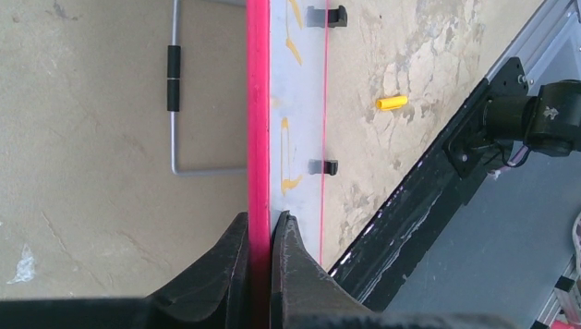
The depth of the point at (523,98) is 52.6 cm.
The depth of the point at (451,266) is 59.7 cm.
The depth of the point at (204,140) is 35.4 cm.
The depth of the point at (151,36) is 31.5 cm.
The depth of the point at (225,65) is 35.3 cm.
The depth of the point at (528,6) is 60.4 cm.
